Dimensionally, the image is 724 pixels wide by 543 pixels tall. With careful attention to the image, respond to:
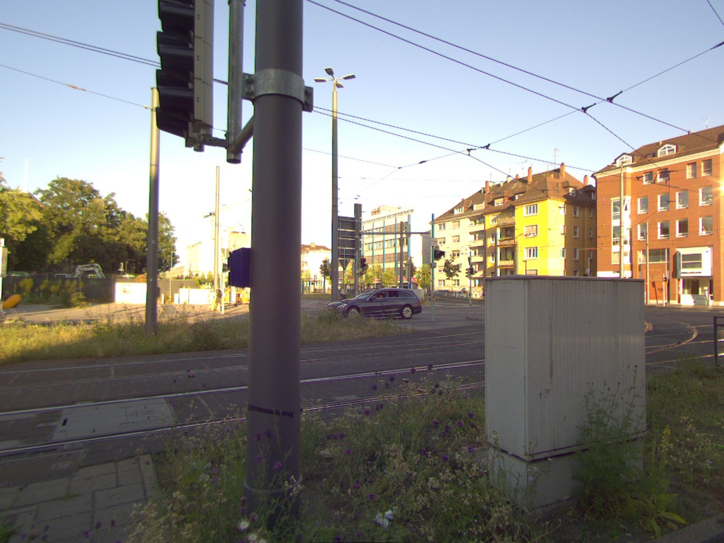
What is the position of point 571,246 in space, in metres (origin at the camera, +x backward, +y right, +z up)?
(-69.89, 32.83, 3.74)

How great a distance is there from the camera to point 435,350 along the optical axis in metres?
9.79

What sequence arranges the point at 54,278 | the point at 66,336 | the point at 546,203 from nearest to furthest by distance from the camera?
the point at 66,336 → the point at 54,278 → the point at 546,203

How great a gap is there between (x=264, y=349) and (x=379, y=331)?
461 centimetres

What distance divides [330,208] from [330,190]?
1.13 meters

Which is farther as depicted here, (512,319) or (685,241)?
(685,241)

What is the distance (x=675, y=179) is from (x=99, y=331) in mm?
61811

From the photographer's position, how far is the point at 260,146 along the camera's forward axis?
2204 mm

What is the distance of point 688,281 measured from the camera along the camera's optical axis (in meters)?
62.9

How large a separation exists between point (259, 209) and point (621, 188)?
6561 cm

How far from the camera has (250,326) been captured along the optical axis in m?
13.6

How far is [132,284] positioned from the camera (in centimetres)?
4020

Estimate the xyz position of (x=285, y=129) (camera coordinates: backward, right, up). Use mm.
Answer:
(-2224, -380, 680)

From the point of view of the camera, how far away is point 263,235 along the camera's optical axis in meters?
2.22

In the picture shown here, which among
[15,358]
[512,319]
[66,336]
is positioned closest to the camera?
[512,319]

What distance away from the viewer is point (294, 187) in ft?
7.69

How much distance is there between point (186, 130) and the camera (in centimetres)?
322

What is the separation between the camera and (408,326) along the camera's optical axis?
14994mm

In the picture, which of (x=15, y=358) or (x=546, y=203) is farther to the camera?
(x=546, y=203)

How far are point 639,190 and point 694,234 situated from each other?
8461mm

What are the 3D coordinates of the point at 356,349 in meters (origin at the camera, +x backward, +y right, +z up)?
(-9.99, -0.13, -1.67)

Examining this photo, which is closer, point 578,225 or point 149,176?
point 149,176

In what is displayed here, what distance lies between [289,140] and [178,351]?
27.3 ft
